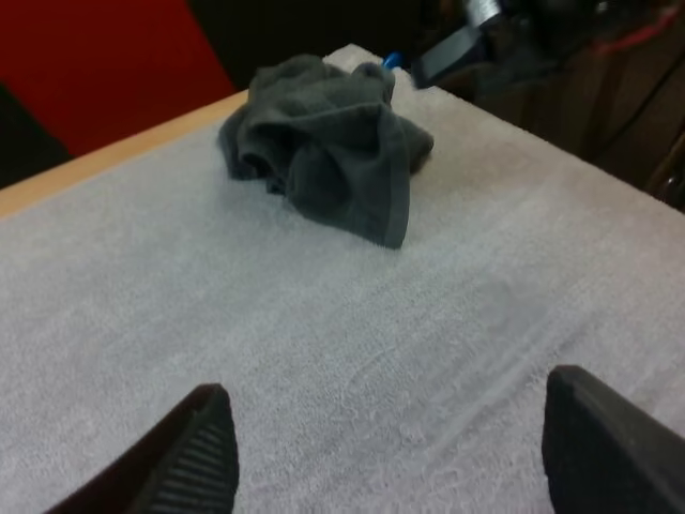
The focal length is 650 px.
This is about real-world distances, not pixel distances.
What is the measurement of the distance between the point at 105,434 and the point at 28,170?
29.44 inches

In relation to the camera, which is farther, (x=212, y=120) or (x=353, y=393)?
(x=212, y=120)

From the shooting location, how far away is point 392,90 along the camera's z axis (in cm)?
63.0

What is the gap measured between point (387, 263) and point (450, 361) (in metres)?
0.10

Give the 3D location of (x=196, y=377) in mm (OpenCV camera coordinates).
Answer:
(-104, 71, 427)

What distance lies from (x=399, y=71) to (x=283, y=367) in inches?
15.40

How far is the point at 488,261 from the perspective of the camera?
20.23 inches

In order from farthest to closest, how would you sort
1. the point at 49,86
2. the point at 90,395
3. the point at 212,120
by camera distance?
the point at 49,86 → the point at 212,120 → the point at 90,395

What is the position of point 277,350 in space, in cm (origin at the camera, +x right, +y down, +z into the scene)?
(-5.4, 5.6, 44.5)

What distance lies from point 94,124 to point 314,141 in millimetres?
577

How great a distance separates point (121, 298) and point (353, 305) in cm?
16.6

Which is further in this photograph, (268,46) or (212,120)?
(268,46)

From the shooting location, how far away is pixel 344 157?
0.56 m

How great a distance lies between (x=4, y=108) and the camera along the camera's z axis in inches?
36.53

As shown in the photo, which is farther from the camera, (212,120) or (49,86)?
(49,86)

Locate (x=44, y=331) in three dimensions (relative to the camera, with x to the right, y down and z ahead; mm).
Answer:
(-211, 42, 444)

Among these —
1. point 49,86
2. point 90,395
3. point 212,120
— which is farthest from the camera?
point 49,86

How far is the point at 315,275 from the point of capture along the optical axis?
49.3 centimetres

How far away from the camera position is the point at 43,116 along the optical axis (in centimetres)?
96.5

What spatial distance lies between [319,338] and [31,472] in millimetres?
191

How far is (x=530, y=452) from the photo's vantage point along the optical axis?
40.7 centimetres

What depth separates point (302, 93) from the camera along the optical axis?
0.56 m

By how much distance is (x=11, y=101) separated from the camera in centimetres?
92.8
